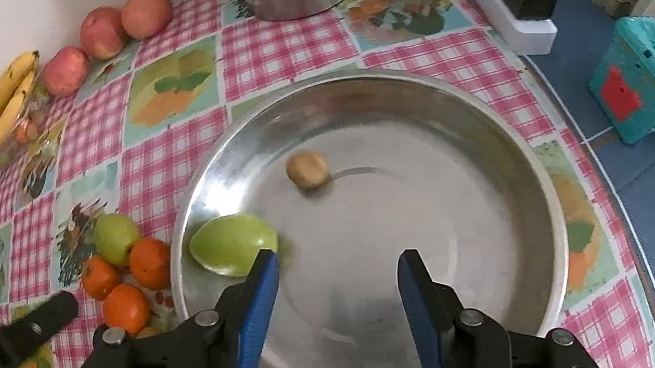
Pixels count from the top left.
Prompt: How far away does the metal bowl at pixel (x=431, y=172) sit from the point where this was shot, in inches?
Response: 8.2 in

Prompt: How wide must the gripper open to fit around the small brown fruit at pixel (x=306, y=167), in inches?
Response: 1.1 in

